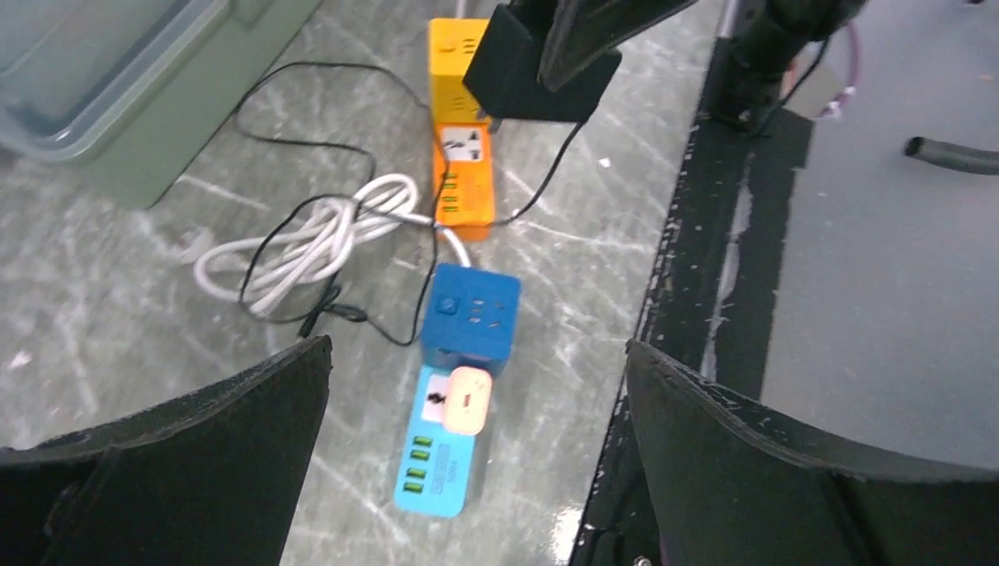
[request] Distance of the teal power strip from the lens in mm? No need to be exact.
[reply] 357 mm
[request] Is the teal power strip left or right of the robot hand?
[reply] left
